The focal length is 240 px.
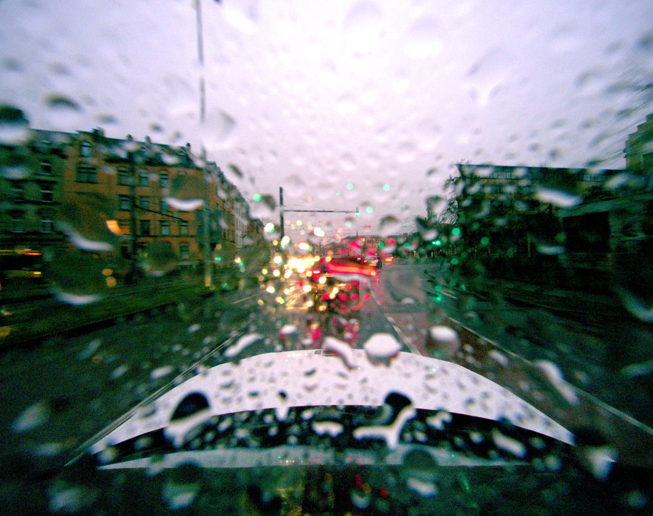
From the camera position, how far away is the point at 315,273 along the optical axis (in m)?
7.82

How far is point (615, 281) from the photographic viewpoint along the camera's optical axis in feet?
27.1

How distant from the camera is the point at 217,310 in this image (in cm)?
714

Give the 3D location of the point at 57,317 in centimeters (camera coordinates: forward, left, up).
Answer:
(570, 638, -140)

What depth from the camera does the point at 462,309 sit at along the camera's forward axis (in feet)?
23.0

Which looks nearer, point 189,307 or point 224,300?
point 189,307

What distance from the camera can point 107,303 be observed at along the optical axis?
7.32 meters

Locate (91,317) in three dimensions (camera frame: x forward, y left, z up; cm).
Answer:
(577, 565, -142)

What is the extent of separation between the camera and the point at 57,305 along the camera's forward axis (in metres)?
5.47

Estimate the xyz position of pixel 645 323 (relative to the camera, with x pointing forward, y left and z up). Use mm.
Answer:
(5161, -6632, -1393)

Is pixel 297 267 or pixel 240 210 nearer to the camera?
pixel 297 267

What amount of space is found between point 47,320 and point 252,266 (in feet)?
135

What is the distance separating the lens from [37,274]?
22360mm

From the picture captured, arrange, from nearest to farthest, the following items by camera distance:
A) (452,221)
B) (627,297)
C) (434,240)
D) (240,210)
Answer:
(627,297), (434,240), (452,221), (240,210)

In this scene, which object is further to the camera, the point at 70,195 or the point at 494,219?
the point at 70,195

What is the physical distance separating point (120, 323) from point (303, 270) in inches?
187

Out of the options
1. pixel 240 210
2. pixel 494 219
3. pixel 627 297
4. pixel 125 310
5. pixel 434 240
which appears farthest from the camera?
pixel 240 210

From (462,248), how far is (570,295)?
13747 millimetres

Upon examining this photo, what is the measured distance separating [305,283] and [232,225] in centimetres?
4716

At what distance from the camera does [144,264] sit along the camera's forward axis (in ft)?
111

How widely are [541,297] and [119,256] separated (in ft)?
143

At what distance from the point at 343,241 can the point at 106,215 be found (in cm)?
3933

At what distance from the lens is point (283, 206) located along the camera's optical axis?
2278cm
